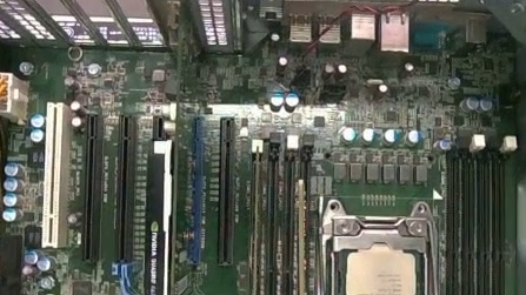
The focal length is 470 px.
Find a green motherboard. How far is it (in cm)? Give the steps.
Position in the image: (281, 135)
Opposite edges: (25, 265), (451, 251)
Size in pixels = √((451 − 25)² + (265 − 251)²) = 426 px
Real size ≈ 26.2 cm
Distance = focal length × real size ÷ size in pixels = 470 × 26.2 ÷ 426 = 28.9 cm
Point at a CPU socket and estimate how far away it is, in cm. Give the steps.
Position in the image: (378, 289)
Opposite edges: (318, 282), (438, 282)
Size in pixels = 438 − 318 = 120 px
Real size ≈ 7.6 cm
Distance = focal length × real size ÷ size in pixels = 470 × 7.6 ÷ 120 = 29.8 cm
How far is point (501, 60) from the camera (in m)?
0.305
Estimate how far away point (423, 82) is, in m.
0.301
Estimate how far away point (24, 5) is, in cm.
23.4
